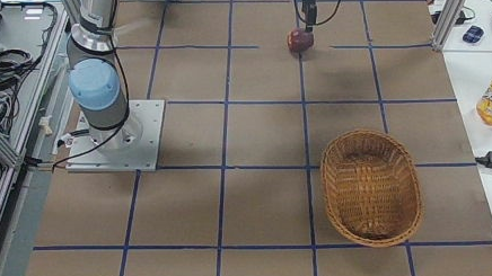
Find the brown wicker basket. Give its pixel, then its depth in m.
(372, 187), 1.119 m
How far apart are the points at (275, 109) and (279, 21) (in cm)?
40.0
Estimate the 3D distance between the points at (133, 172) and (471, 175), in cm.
94.5
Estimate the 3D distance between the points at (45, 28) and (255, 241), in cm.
214.1
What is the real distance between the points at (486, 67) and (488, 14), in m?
0.297
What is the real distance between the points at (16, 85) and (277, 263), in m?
1.913
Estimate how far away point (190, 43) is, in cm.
142.2
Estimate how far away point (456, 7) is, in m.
1.267
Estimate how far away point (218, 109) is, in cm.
128.3
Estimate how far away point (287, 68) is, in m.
1.371
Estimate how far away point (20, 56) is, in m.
2.308
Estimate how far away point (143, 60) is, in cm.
139.1
